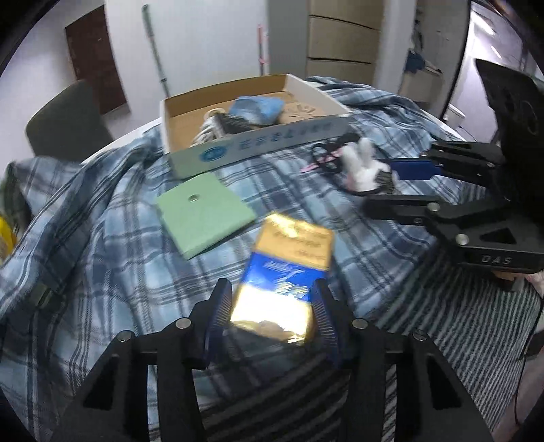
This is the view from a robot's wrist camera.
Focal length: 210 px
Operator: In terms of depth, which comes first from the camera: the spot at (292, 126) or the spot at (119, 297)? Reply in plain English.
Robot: The closer one is the spot at (119, 297).
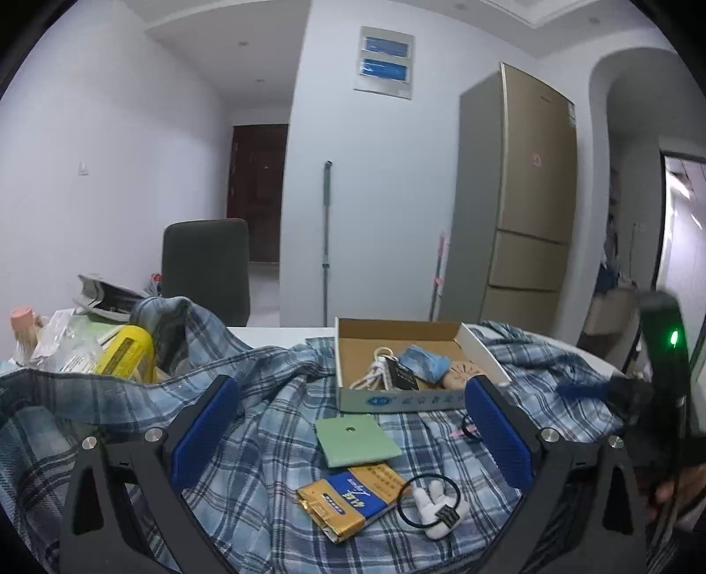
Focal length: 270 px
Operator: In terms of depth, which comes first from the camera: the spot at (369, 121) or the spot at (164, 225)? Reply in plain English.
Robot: The closer one is the spot at (369, 121).
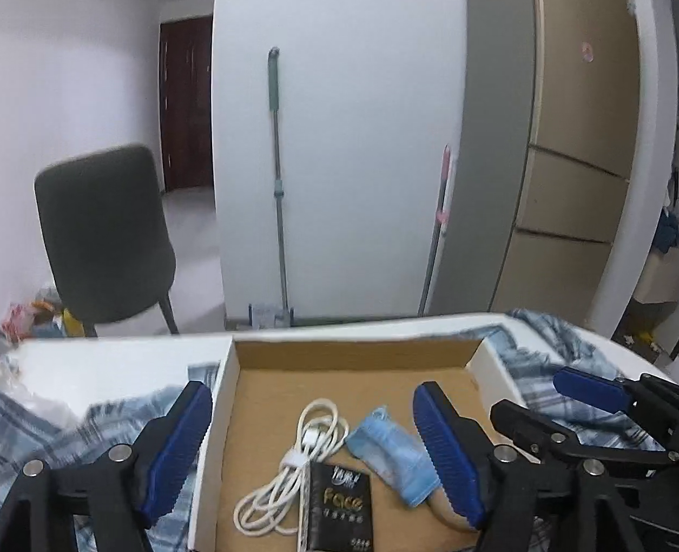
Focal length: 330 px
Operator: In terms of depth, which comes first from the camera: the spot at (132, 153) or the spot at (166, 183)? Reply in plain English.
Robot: The closer one is the spot at (132, 153).
